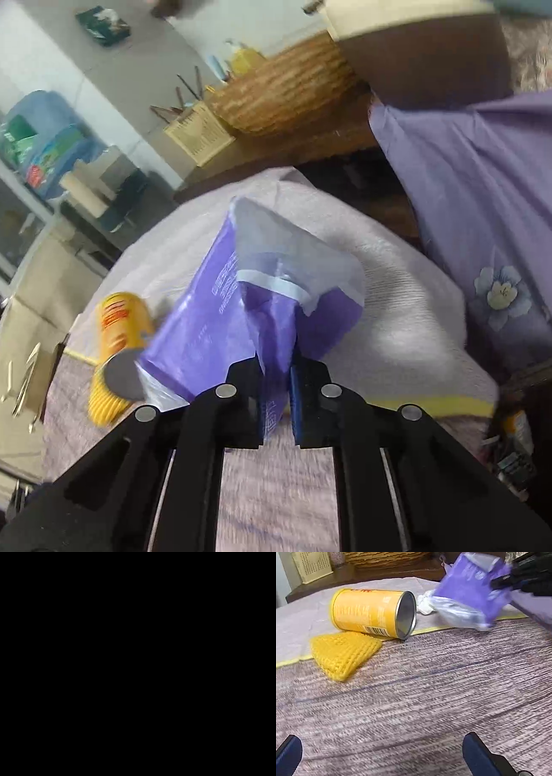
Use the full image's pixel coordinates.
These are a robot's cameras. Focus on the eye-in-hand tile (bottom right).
far object the surface at x=406, y=766 vs the round table at pixel x=382, y=707: the round table at pixel x=382, y=707
the surface at x=540, y=603–the round table at pixel x=382, y=707 distance: 600 millimeters
line length the yellow can at pixel x=368, y=613 to the crinkled purple plastic pack at pixel x=471, y=596: 156 millimeters
the surface at x=537, y=676 camera depth: 214 millimeters
depth to the crinkled purple plastic pack at pixel x=471, y=596: 287 millimeters
closer: the surface at x=298, y=775 or the surface at x=473, y=612: the surface at x=298, y=775
further back: the surface at x=540, y=603 or the yellow can at pixel x=368, y=613: the surface at x=540, y=603
